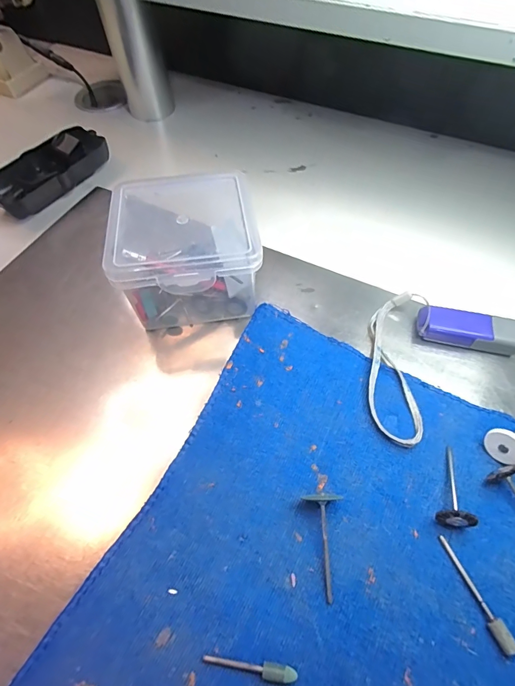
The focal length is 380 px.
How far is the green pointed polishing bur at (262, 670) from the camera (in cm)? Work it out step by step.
Edge pixels: (203, 662), (297, 676)
True size ≈ 4.2 cm
Size in the image = √((297 − 203)² + (676 − 662)²) = 95 px
Depth = focal length × true size / size in the image = 380 × 4.2 / 95 = 16.8 cm
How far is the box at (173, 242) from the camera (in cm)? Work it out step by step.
Edge pixels: (102, 254), (262, 253)
True size ≈ 10.9 cm
Size in the image = √((262 − 102)² + (254 − 253)²) = 160 px
Depth = focal length × true size / size in the image = 380 × 10.9 / 160 = 25.9 cm
